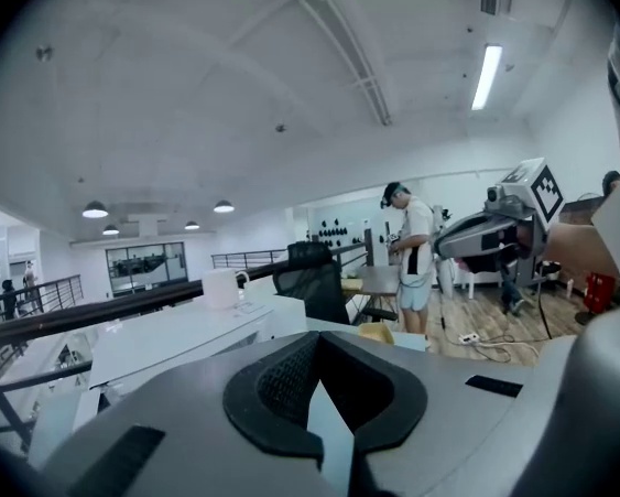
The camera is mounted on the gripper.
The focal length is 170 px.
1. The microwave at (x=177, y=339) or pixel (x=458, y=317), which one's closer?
The microwave at (x=177, y=339) is closer to the camera.
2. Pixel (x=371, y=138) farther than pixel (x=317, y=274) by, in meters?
2.00 m.
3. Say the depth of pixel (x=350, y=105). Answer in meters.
Estimated at 2.60 m.
